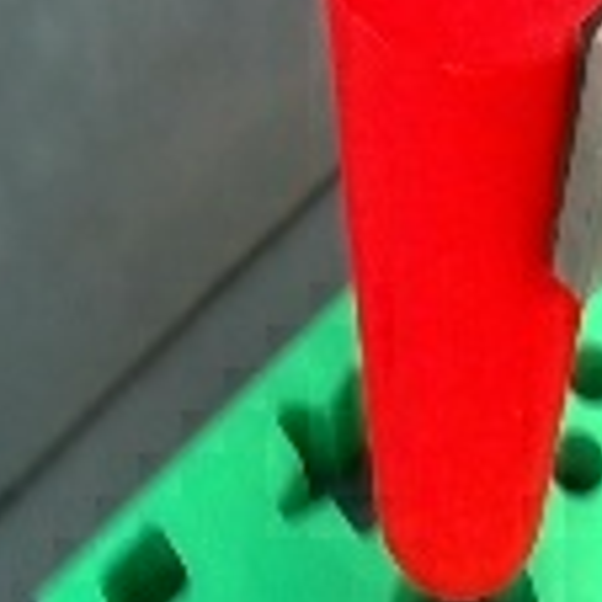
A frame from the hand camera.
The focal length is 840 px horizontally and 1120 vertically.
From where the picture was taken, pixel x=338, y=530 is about 12.4 inches away.
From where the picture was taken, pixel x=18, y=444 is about 15.7 inches away.
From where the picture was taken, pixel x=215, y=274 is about 17.0 inches away.
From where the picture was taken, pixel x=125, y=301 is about 16.3 inches away.
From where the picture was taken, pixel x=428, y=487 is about 7.4 inches away.
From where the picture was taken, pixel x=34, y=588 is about 15.0 inches away.
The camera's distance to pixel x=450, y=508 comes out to 7.5 inches.
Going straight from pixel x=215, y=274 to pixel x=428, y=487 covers 10.1 inches.
